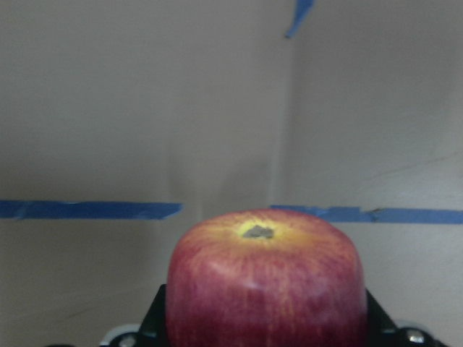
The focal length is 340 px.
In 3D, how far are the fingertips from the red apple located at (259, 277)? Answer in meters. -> 0.029 m
